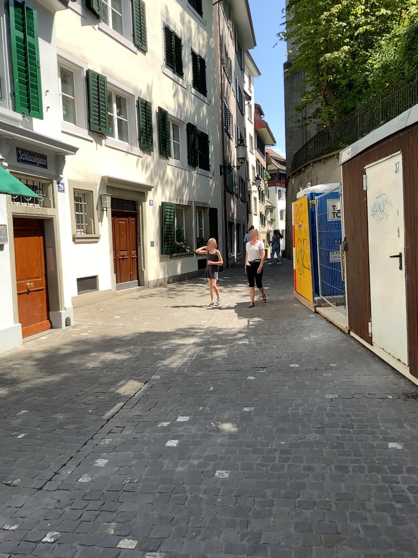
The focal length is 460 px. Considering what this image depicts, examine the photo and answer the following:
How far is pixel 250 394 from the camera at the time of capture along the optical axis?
439 centimetres

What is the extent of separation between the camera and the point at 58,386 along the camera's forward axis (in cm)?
487

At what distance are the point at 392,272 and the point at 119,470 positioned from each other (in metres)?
3.14

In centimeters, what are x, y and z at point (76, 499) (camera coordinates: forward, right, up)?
(281, -81, -134)

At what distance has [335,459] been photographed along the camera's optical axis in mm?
3047

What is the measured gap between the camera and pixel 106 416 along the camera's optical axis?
13.3 feet

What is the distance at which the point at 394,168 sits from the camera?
4.35 metres

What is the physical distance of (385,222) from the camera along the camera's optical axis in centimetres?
468

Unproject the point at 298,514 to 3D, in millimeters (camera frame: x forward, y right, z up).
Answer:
(2502, 477, -1278)

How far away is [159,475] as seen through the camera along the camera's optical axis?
9.91 feet

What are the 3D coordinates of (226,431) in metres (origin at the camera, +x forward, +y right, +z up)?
(3.61, 0.13, -1.20)

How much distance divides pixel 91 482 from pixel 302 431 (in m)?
1.56

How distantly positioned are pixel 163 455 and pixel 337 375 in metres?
2.20

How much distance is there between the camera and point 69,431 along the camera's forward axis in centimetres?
377

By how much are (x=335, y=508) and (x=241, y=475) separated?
0.64 m

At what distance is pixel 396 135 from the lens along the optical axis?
433cm
